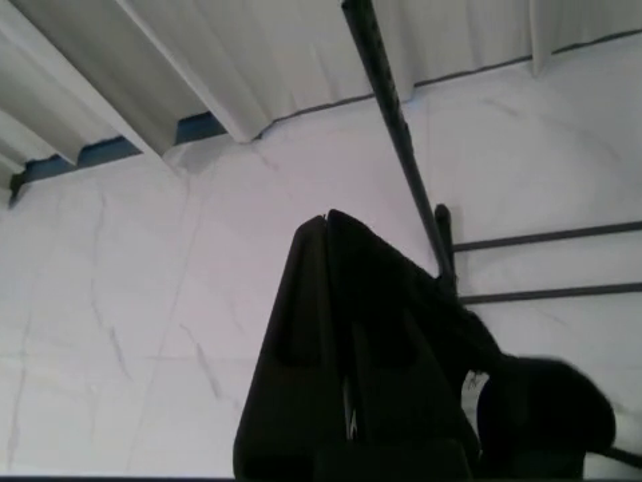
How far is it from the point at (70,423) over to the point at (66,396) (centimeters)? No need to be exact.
9
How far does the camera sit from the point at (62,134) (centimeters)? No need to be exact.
174
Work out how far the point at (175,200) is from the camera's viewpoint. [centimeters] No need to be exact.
156
